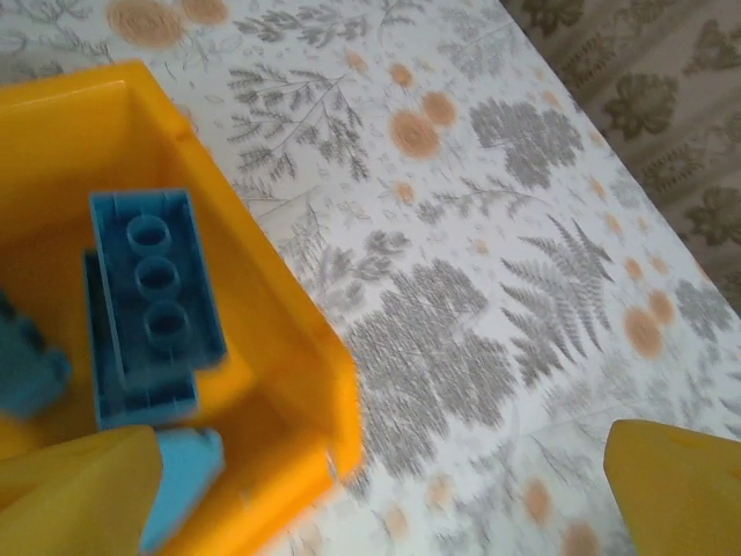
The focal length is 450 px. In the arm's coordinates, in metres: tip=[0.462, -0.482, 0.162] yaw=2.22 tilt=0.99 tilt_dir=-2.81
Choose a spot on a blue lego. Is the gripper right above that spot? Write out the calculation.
Blue lego: pixel (166, 327)
Where the gripper would land: (277, 470)
Gap right in the picture ≈ -0.047 m
Gap up in the picture ≈ 0.041 m
Picture right, in the arm's axes = (cos(yaw), sin(yaw)) = (cos(2.22), sin(2.22)) = (-0.605, 0.797)
Picture up, in the arm's axes = (-sin(yaw), cos(yaw)) = (-0.797, -0.605)
Move = gap right × picture right + gap up × picture up = -0.047 × (-0.605, 0.797) + 0.041 × (-0.797, -0.605) = (-0.004, -0.062) m
New position = tip + move = (0.462, -0.482) + (-0.004, -0.062) = (0.458, -0.544) m
Distance to move = √((-0.004)² + (-0.062)²) = 0.062 m
Lined up (within 0.02 m)? 0.062 ≥ 0.02, so no
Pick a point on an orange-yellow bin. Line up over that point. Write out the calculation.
Orange-yellow bin: pixel (96, 130)
Where the gripper would land: (277, 470)
Gap right in the picture ≈ -0.084 m
Gap up in the picture ≈ 0.113 m
Picture right, in the arm's axes = (cos(yaw), sin(yaw)) = (cos(2.22), sin(2.22)) = (-0.605, 0.797)
Picture up, in the arm's axes = (-sin(yaw), cos(yaw)) = (-0.797, -0.605)
Move = gap right × picture right + gap up × picture up = -0.084 × (-0.605, 0.797) + 0.113 × (-0.797, -0.605) = (-0.039, -0.135) m
New position = tip + move = (0.462, -0.482) + (-0.039, -0.135) = (0.423, -0.617) m
Distance to move = √((-0.039)² + (-0.135)²) = 0.141 m
Lined up already (within 0.02 m)? 0.141 ≥ 0.02, so no
